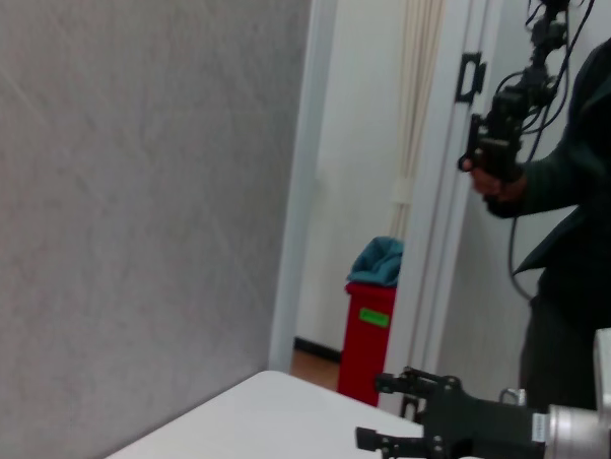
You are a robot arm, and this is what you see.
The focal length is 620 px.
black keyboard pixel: black keyboard not visible
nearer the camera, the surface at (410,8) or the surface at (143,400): the surface at (143,400)
